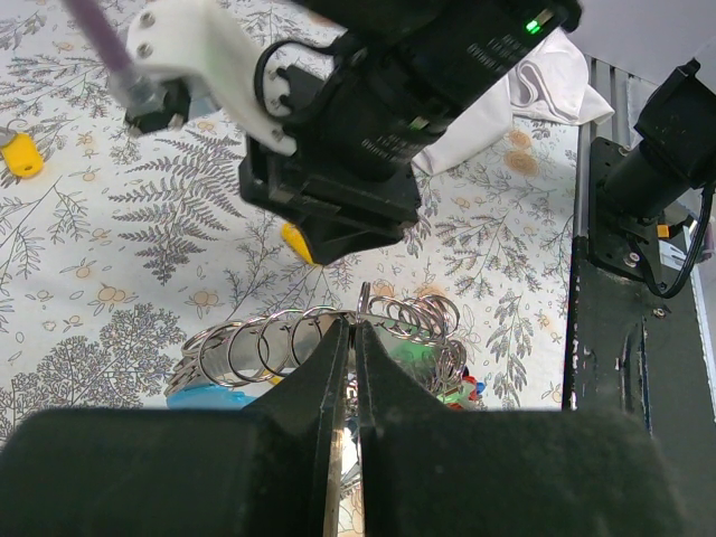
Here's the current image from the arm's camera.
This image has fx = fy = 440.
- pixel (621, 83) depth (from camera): 61 cm.
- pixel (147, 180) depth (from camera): 34 cm.
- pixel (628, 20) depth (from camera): 59 cm.
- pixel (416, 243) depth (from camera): 37 cm.
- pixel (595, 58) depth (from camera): 64 cm.
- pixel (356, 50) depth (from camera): 18 cm.
